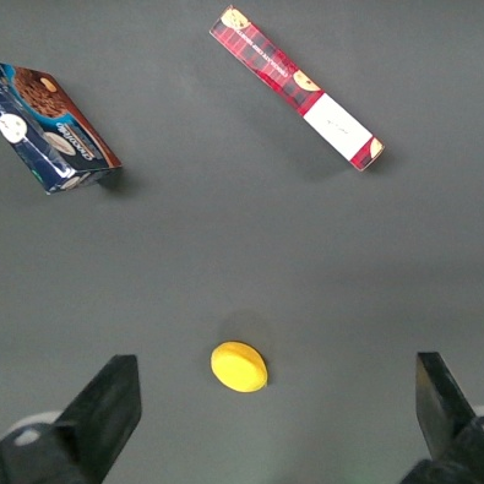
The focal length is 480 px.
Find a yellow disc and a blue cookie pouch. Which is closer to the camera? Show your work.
Yellow disc: pixel (240, 365), depth ≈ 63.1 cm
Blue cookie pouch: pixel (39, 125), depth ≈ 50.1 cm
Depths: 50.1 < 63.1
Closer: blue cookie pouch
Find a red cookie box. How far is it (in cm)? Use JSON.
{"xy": [295, 88], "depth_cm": 52.6}
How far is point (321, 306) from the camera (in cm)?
65.3
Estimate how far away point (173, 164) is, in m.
0.63
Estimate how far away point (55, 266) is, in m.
0.66
